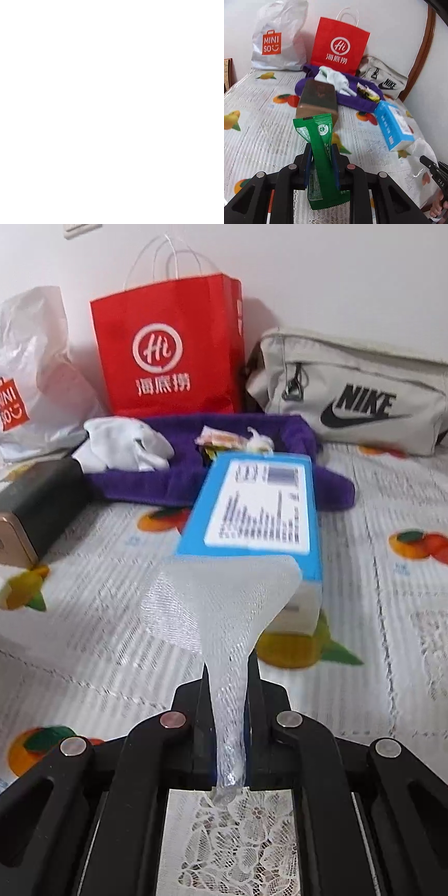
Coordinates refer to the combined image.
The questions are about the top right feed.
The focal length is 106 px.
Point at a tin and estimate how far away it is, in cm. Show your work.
Location: (317, 101)
Edges: (300, 97), (337, 105)
Apparent span = √((337 - 300)² + (105 - 97)²) = 38 px
Real span ≈ 7.7 cm
Depth = focal length × real span / apparent span = 106 × 7.7 / 38 = 21.5 cm
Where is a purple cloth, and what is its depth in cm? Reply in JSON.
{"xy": [357, 101], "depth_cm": 30.9}
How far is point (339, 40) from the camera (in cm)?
35.4
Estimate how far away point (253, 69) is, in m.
0.378
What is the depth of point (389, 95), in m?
0.516
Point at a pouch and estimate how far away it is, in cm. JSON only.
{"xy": [323, 155], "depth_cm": 10.7}
